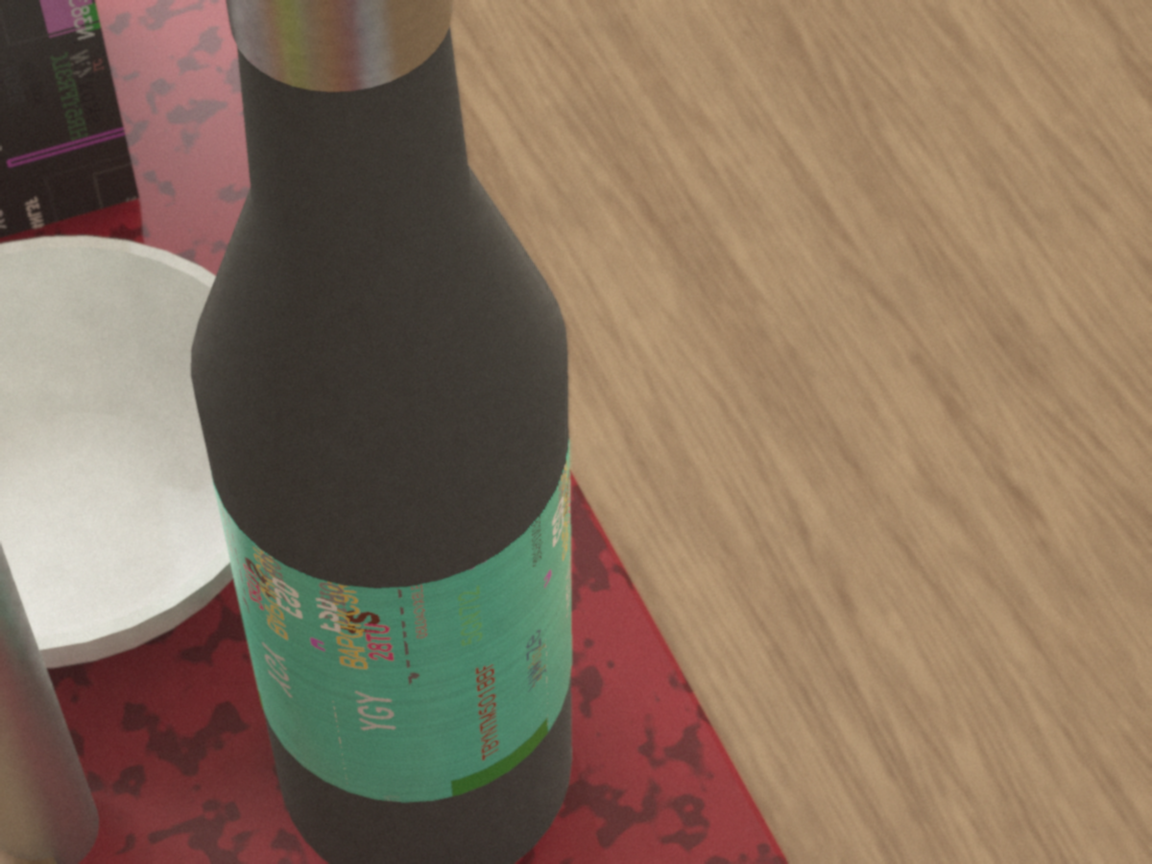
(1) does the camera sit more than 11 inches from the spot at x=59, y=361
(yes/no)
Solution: Yes.
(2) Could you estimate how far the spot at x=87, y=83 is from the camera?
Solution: Approximately 21.9 inches.
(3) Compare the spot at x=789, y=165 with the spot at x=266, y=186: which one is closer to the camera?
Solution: The spot at x=266, y=186.
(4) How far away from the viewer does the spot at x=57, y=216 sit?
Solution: Approximately 23.0 inches.
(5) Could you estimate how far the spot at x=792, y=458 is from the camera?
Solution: Approximately 66.2 inches.
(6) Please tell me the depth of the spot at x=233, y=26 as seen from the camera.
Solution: Approximately 12.7 inches.
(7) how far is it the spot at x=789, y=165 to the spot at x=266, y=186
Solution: Approximately 59.5 inches.
